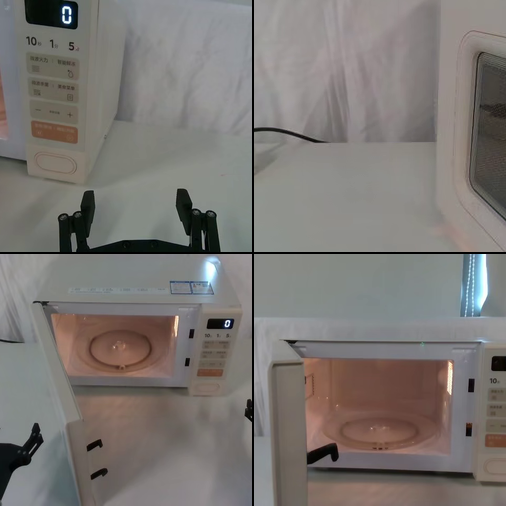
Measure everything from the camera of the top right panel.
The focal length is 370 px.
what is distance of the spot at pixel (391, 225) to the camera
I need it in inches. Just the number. 15.8
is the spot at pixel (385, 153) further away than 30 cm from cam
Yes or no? yes
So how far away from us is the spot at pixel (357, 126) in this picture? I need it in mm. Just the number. 699
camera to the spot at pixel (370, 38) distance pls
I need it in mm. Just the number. 648
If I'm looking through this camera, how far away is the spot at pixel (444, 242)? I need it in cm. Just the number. 36.4
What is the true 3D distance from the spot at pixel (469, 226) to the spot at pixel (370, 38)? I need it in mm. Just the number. 410
